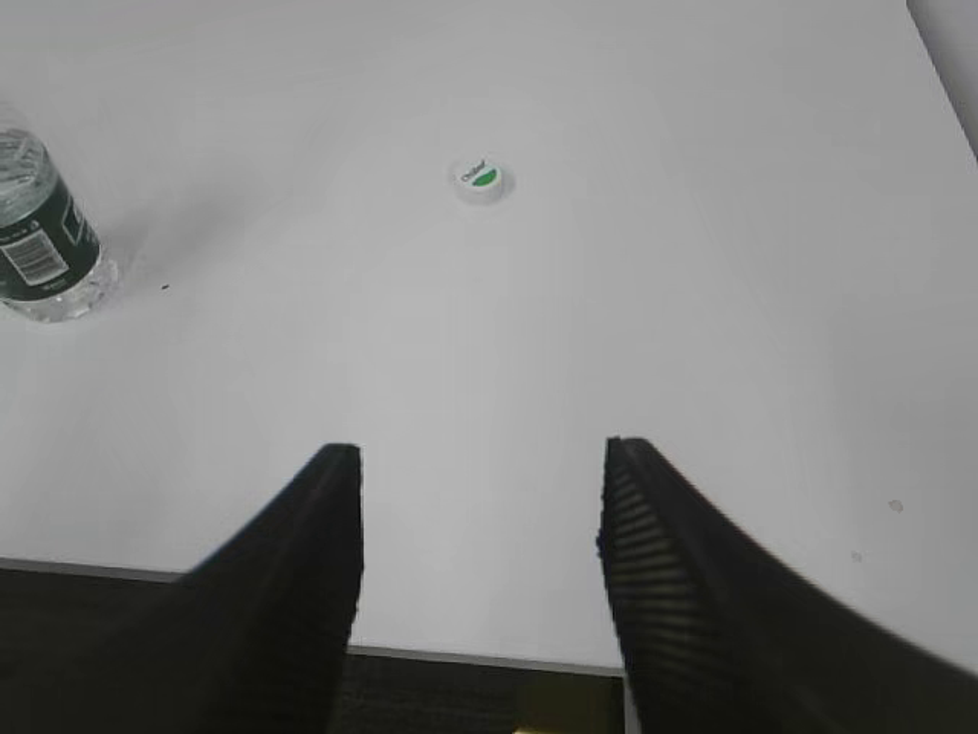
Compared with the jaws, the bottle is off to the left.
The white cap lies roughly 14.8in from the fingertips.
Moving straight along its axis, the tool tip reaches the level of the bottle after 10.7in.
